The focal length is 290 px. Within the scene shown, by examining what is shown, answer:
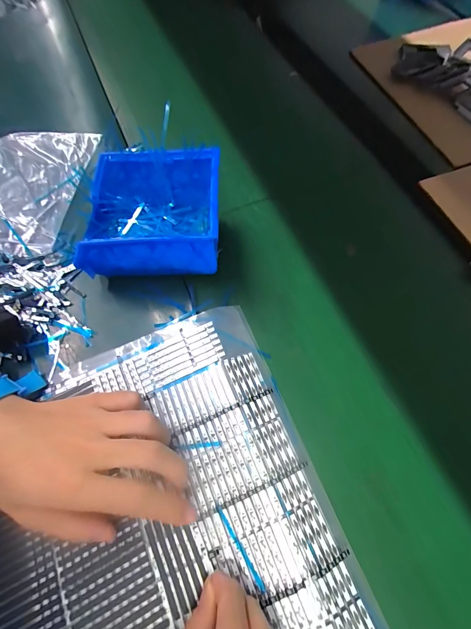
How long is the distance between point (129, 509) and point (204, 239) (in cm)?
20.3

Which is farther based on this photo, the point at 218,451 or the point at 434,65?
the point at 434,65

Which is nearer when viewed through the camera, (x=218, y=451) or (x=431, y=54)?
(x=218, y=451)

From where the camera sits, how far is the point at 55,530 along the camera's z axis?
0.208 meters

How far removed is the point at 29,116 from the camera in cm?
53.5

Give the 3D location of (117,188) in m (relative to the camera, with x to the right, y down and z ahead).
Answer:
(-0.124, -0.133, 0.310)

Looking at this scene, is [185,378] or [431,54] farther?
[431,54]

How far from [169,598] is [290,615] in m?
0.084

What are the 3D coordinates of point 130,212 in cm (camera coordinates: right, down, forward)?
(-11.5, -11.1, 32.1)

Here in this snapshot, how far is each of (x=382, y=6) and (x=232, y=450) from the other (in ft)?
3.059

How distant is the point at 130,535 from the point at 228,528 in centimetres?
7.5

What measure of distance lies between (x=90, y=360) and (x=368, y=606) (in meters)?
0.290

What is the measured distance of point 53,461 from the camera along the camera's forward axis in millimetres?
199

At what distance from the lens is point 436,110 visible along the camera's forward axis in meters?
0.437

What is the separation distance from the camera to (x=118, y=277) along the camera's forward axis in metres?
0.313

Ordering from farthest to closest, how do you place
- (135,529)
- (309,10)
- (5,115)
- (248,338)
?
(309,10) > (5,115) > (248,338) > (135,529)

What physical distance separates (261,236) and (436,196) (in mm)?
219

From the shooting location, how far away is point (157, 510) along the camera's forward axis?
19.9 cm

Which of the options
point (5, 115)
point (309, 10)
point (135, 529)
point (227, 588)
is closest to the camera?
point (227, 588)

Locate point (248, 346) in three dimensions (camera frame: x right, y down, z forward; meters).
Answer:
(0.012, 0.031, 0.283)

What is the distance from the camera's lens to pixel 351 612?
198 millimetres

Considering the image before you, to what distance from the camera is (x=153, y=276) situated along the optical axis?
0.311m

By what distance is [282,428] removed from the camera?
249 mm
